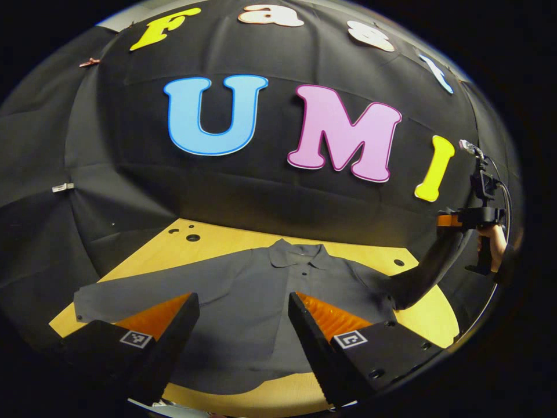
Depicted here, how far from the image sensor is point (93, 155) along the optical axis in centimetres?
42.8

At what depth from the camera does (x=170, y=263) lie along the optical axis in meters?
0.48

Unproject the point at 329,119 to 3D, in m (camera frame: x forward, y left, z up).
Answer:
(0.476, -0.163, 0.295)

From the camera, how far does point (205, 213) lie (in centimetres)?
70.4

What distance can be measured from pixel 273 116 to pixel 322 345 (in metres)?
0.57

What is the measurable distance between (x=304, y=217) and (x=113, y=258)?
0.87m

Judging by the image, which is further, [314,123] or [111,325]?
[314,123]

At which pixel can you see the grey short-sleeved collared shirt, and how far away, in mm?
[245, 291], 426 mm

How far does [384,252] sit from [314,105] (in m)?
0.71

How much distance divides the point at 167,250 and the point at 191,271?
0.17 m

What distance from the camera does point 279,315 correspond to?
0.36 meters

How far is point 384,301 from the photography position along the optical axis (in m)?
0.41

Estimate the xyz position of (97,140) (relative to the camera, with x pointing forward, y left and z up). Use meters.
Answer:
(0.425, 0.705, 0.333)

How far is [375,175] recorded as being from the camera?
1.853 feet

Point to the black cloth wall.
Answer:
(47, 174)

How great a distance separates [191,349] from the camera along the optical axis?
22.4 cm

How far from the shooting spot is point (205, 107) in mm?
457

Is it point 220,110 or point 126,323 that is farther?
point 220,110

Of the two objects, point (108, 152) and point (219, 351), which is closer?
point (219, 351)

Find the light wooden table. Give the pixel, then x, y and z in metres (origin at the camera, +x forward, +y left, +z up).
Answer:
(221,237), at (0.684, 0.216, -0.127)
